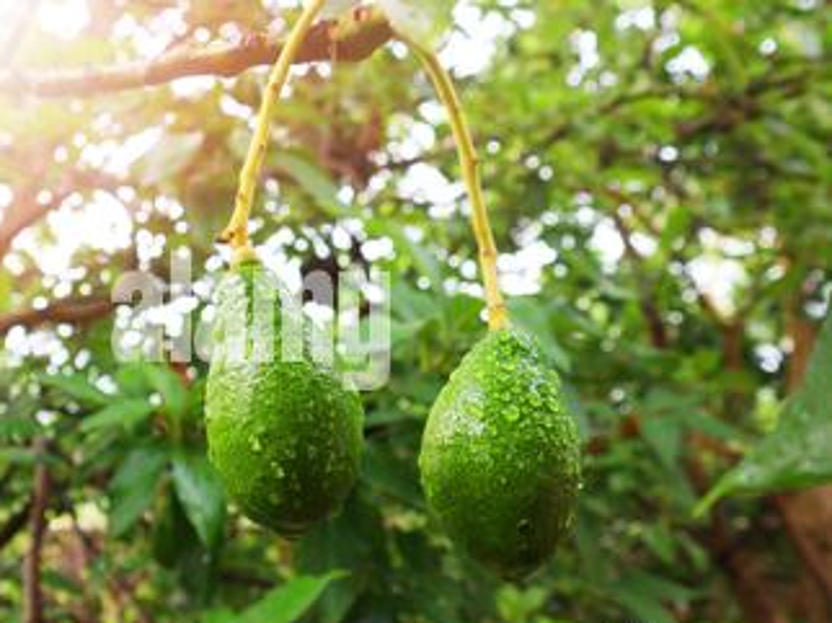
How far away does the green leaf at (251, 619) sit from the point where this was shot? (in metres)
The camera is 1.053 metres from the green leaf at (251, 619).
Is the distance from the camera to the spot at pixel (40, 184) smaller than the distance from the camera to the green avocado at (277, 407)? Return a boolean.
False
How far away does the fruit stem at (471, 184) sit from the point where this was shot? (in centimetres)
Approximately 71.0 centimetres.
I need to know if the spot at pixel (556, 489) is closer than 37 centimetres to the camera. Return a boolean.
False
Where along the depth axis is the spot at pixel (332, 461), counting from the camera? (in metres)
It's about 0.680 metres away.
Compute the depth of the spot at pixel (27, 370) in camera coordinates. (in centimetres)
126.5 centimetres, roughly.
